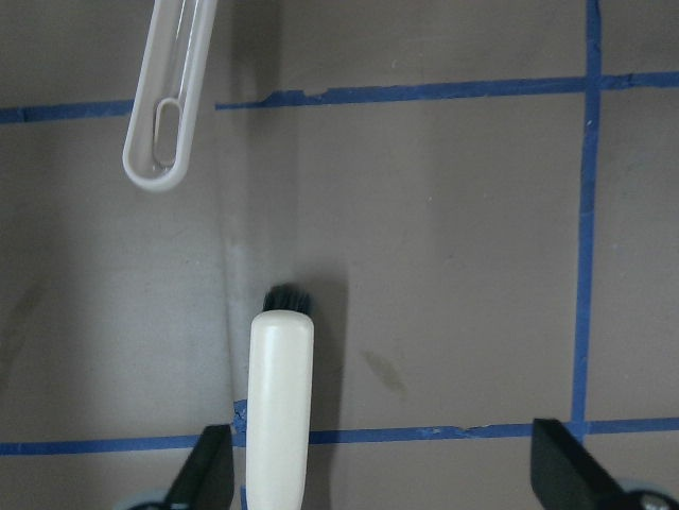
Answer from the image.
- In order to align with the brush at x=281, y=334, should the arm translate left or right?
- left
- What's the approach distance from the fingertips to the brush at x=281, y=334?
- ~155 mm
